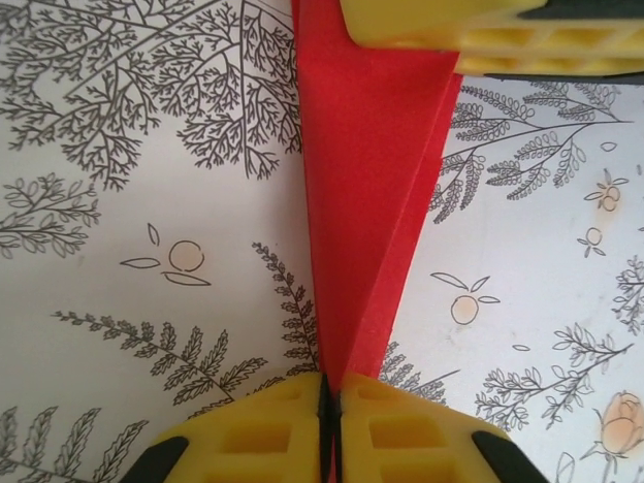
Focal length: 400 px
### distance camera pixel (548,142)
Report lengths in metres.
0.122 m.

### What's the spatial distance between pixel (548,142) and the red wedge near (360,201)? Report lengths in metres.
0.076 m.

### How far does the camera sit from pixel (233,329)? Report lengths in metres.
0.092 m.

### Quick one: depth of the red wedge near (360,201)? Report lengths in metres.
0.083 m.

